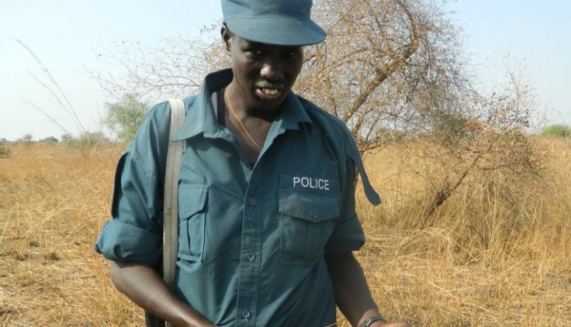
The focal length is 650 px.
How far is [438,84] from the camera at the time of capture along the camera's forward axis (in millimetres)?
5996

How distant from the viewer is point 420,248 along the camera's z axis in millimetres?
5055

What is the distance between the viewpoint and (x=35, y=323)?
3459 mm

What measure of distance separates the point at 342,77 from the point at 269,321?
14.6 feet

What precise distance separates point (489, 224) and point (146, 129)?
4391 millimetres

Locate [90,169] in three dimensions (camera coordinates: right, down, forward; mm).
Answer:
(-1989, 59, 6605)

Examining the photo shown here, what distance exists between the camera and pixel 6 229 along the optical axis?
5.28 meters

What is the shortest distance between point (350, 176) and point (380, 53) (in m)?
4.36

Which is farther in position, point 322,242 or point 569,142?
point 569,142

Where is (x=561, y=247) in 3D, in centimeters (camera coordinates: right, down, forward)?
(208, 63, 488)

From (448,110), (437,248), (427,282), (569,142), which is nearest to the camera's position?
(427,282)

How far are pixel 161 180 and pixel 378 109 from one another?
452cm

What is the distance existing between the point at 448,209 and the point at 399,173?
2.03ft

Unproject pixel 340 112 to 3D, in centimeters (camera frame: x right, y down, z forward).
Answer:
(50, -46, 584)

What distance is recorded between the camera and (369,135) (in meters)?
5.98

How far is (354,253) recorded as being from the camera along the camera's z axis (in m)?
4.77

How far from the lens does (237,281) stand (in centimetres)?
142

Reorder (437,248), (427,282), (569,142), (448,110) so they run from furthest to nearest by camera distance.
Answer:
(569,142), (448,110), (437,248), (427,282)

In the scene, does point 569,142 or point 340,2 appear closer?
point 340,2

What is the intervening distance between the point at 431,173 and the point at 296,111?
4.60m

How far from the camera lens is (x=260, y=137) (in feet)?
5.12

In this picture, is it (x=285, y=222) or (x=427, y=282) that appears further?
(x=427, y=282)

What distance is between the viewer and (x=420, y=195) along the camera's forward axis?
6023 millimetres
